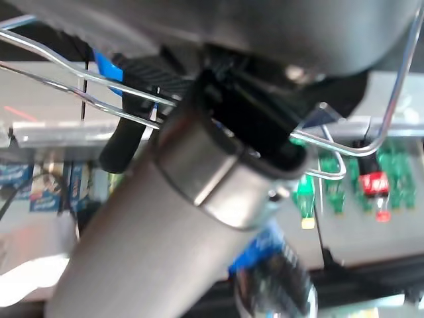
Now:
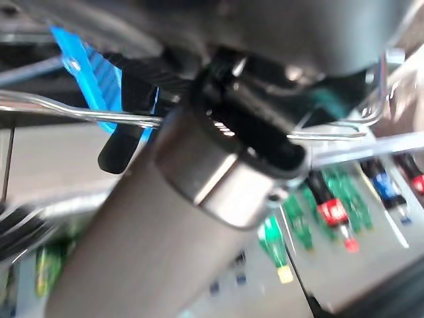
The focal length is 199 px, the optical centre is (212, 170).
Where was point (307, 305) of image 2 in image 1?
[320, 256]
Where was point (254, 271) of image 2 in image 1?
[280, 218]
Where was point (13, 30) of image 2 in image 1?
out of view
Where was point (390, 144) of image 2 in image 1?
out of view
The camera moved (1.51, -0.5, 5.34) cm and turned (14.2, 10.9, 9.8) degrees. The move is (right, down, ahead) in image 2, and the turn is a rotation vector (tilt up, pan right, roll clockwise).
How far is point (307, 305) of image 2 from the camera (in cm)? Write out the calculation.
Same point in image 1: (320, 256)
Lens distortion: small
With the camera's turn undone = (320, 256) rotated by (-14.2, -10.9, -9.8) degrees = (303, 292)
Disparity in y = 292 - 305 = -13 px
Pixels from centre = 292 - 170 = 122 px
Depth = (focal length × move down - pixels from centre × move ahead) / disparity = (199 × (-0.5) - 122 × 5.34) / (-13) = (-99.5 - 651.48) / (-13) = -750.98 / (-13) = 57.8 cm
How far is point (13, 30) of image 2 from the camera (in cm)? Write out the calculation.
Same point in image 1: out of view, so can't triangulate
Depth ≈ 39.6 cm
